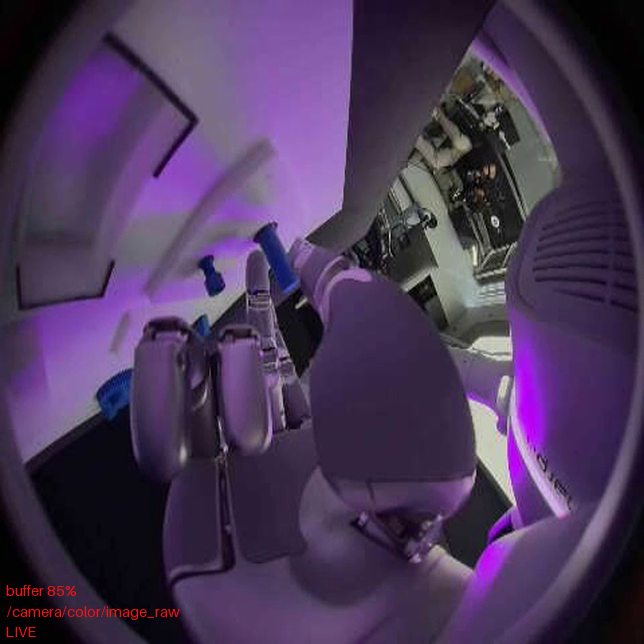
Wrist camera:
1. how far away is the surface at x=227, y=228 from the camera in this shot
Approximately 3.8 inches.
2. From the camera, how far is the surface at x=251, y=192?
It's roughly 3.4 inches from the lens.
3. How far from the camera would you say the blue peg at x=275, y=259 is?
About 5.0 inches from the camera.
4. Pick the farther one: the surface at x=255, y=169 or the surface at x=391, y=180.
Farther: the surface at x=391, y=180
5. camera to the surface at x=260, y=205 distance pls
It's about 4.1 inches away.
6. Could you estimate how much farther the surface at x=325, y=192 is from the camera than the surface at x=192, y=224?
3.0 inches more distance.
